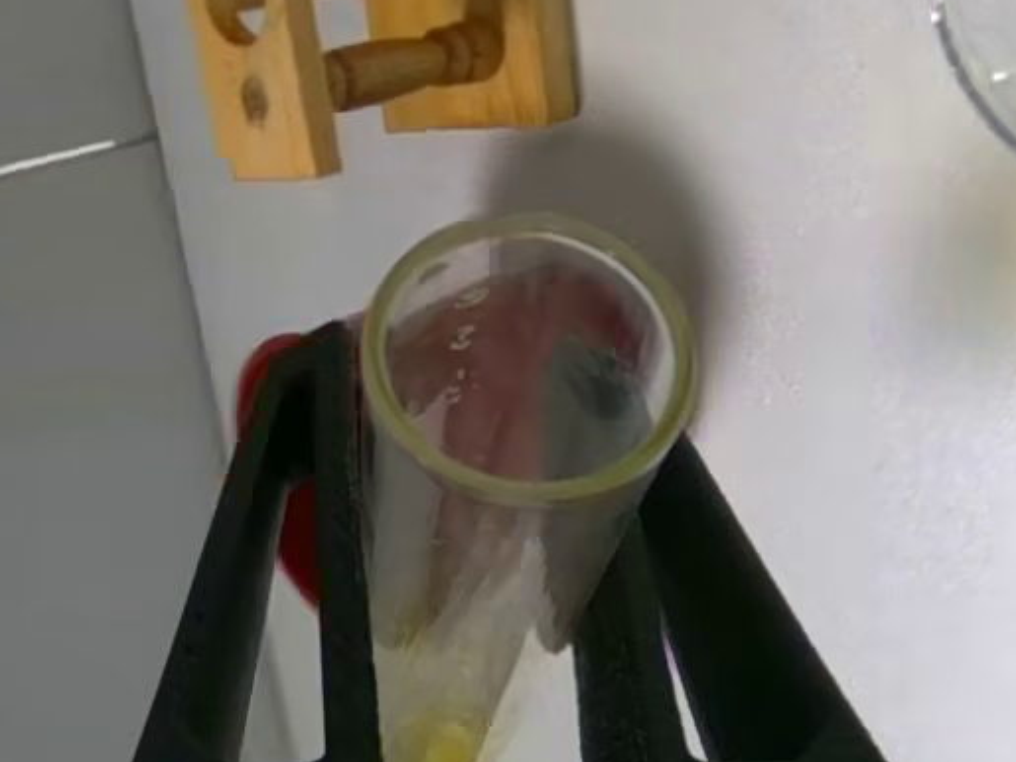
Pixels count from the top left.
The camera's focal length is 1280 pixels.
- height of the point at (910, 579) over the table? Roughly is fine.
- ~0 mm
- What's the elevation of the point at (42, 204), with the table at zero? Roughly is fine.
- ~54 mm
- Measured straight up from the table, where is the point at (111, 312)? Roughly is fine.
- ~37 mm
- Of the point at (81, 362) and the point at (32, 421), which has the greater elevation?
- The point at (32, 421)
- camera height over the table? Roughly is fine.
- ~250 mm
